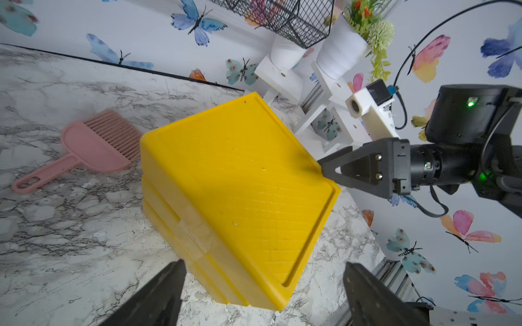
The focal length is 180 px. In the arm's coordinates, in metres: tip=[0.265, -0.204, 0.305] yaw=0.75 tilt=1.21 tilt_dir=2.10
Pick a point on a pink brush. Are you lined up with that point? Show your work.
Pink brush: pixel (100, 141)
Going straight down, the gripper lands at: (170, 305)
Offset right in the picture ≈ -0.196 m
Offset up in the picture ≈ 0.231 m
Picture right, in the arm's axes = (cos(yaw), sin(yaw)) = (cos(0.75), sin(0.75)) = (0.732, 0.682)
Picture up, in the arm's axes = (-sin(yaw), cos(yaw)) = (-0.682, 0.732)
Move = offset right · picture right + offset up · picture up = -0.196 · (0.732, 0.682) + 0.231 · (-0.682, 0.732) = (-0.301, 0.035) m
Goal = tip + move = (0.265, -0.204) + (-0.301, 0.035) = (-0.036, -0.169) m
Length of the move = √((-0.301)² + 0.035²) = 0.303 m
Lined up (within 0.02 m)? 0.303 ≥ 0.02, so no
